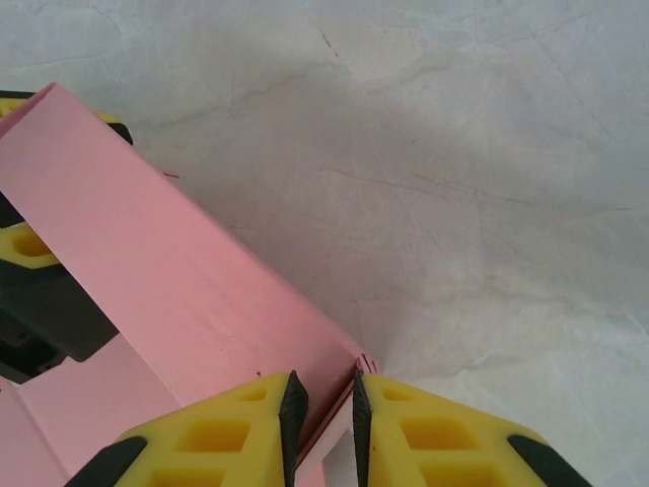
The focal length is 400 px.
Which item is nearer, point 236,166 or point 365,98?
point 365,98

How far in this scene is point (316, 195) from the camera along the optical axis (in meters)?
0.210

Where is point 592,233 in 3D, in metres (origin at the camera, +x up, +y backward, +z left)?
(0.005, -0.163, -0.113)

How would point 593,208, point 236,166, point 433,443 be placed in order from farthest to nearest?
point 236,166 → point 593,208 → point 433,443

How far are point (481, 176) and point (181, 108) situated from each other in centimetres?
18.4

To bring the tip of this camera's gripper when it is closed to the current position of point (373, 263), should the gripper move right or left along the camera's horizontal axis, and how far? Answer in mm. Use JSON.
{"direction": "right", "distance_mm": 25}

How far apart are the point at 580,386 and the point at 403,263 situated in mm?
87

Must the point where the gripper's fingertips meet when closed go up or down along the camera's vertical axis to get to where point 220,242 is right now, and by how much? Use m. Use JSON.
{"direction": "up", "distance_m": 0.036}

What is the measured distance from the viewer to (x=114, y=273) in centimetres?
12.1

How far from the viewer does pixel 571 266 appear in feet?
0.540

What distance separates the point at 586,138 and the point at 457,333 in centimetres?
10.0

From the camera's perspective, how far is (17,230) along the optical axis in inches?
5.18

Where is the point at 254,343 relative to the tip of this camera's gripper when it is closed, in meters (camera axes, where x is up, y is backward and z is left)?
(0.009, -0.012, 0.019)

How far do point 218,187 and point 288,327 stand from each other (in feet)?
0.491

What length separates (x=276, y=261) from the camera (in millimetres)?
214

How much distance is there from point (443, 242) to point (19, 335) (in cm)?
17.1

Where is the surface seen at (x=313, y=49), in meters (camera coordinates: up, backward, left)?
(0.109, -0.222, 0.003)

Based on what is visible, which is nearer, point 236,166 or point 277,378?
point 277,378

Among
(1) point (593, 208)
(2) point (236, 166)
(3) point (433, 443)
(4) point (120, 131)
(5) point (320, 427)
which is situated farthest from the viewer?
(2) point (236, 166)

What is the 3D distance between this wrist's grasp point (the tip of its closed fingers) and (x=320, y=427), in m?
0.009

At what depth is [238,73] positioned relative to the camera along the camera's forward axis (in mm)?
238

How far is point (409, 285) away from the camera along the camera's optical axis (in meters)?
0.187

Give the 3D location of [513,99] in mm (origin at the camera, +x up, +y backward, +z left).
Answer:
(66, -181, -89)

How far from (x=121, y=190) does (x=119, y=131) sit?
2.97 inches

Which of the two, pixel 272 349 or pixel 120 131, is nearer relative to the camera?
pixel 272 349

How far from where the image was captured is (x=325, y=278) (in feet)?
0.665

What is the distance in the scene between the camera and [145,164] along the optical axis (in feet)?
0.430
